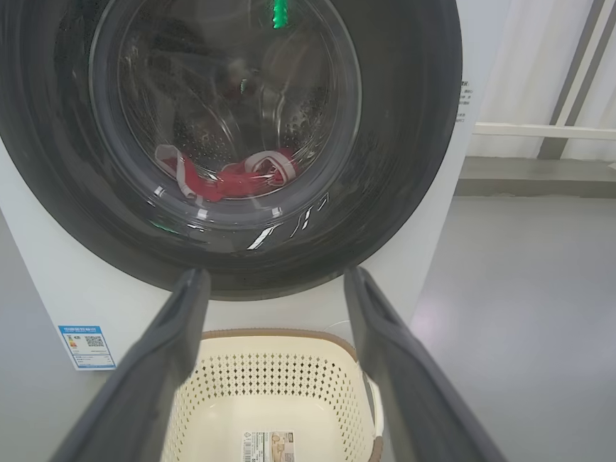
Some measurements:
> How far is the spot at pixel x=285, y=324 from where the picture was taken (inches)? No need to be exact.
~23 in
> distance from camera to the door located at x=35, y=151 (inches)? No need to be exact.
~14 in
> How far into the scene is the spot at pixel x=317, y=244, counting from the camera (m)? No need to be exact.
~0.45 m
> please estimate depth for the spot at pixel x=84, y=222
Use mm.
~404 mm
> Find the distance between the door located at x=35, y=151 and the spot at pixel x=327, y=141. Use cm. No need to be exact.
~34 cm
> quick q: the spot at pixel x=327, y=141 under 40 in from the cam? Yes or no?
yes
